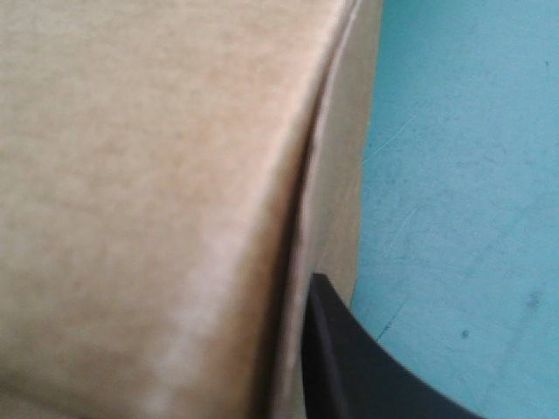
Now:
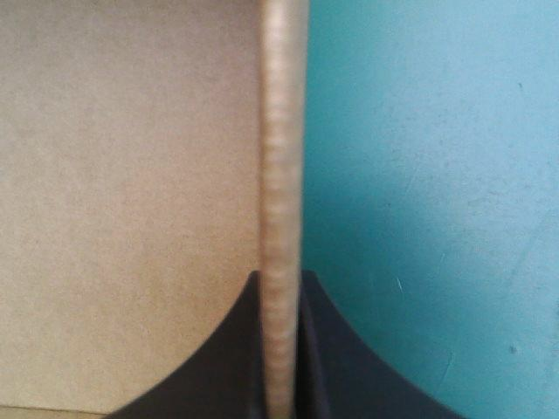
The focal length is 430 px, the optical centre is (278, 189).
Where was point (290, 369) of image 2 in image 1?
moved
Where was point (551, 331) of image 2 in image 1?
[515, 323]
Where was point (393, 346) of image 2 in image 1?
hidden
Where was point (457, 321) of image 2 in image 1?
[408, 286]
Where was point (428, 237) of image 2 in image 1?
[403, 188]
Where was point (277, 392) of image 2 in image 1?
moved
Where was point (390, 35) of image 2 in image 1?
out of view
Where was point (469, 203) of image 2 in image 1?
[460, 164]
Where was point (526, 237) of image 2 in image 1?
[513, 214]
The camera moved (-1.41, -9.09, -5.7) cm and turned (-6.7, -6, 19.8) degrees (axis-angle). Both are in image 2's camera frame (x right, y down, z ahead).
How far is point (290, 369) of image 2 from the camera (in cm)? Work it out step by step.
Same point in image 1: it moved, so can't triangulate
Depth ≈ 9.3 cm
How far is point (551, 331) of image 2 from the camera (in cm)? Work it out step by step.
Same point in image 1: (515, 323)
Lens distortion: small
With the camera's turn undone = (515, 323) rotated by (6.7, 6, -19.8) degrees = (597, 178)
Parallax in y = 178 - 331 = -153 px
Pixels from centre = 178 - 189 = -11 px
Depth = (focal length * move down - pixels from centre * move ahead) / parallax = (430 * (-9.09) - (-11) * (-5.7)) / (-153) = (-3908.7 - 62.7) / (-153) = -3971.4 / (-153) = 26.0 cm
